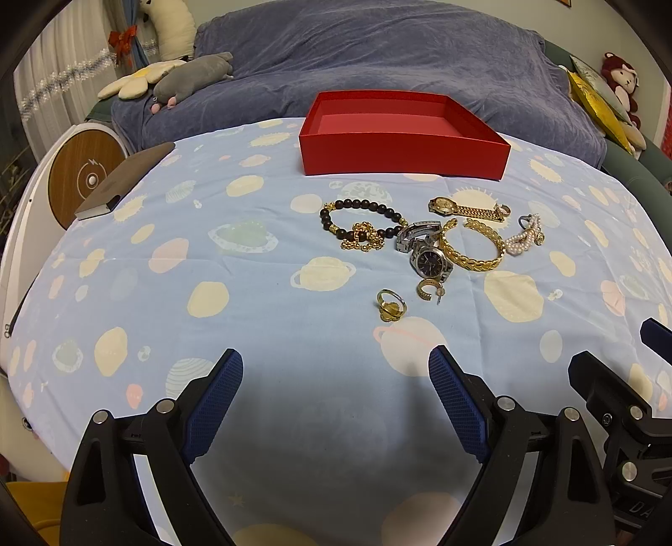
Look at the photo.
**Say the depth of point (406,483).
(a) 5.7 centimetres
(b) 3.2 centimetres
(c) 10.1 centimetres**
c

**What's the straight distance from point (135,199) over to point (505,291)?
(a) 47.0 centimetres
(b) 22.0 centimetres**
a

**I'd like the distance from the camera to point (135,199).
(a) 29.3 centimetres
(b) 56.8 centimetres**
a

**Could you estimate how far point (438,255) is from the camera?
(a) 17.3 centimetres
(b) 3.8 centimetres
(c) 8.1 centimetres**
a

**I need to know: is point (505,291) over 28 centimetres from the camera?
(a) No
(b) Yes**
a

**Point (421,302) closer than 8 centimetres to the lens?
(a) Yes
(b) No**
b

